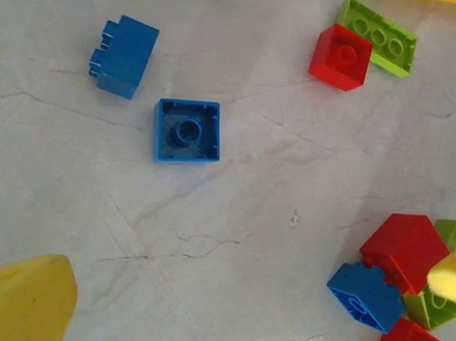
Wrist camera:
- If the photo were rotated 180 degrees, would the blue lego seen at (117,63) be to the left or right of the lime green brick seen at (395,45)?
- Right.
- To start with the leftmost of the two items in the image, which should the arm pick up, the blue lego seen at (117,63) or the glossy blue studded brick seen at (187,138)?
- The blue lego.
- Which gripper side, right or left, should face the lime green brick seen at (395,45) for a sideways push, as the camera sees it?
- Right.
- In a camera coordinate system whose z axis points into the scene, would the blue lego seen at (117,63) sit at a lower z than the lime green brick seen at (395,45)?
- Yes.
